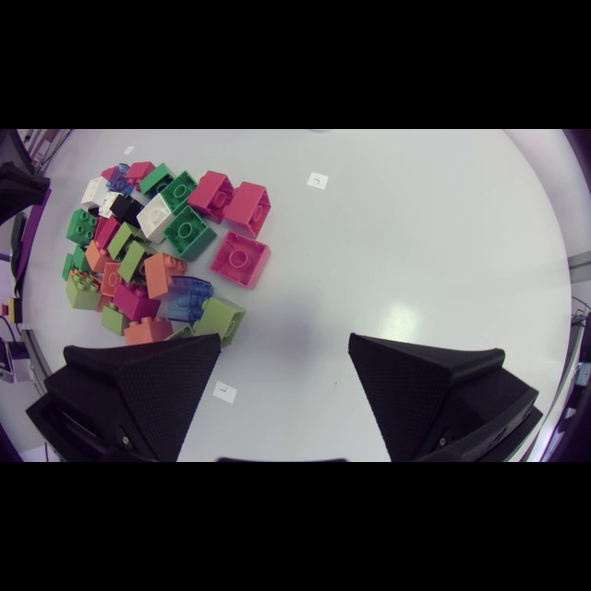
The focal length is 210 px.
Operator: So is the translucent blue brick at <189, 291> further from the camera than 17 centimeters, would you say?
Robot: no
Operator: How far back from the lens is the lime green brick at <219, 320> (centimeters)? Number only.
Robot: 12.7
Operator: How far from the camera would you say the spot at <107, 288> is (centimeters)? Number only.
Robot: 14.7
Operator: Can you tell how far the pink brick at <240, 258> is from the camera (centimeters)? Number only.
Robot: 14.8
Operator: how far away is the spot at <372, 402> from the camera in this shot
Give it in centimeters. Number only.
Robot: 7.6
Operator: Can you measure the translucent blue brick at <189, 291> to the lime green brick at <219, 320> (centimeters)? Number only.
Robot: 2.9
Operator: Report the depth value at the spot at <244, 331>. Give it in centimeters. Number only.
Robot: 15.6
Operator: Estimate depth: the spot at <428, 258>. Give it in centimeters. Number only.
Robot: 15.4
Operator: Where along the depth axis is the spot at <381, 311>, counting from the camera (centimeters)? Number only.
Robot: 15.2
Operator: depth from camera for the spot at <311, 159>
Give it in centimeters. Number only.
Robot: 17.0
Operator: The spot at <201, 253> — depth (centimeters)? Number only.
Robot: 16.5
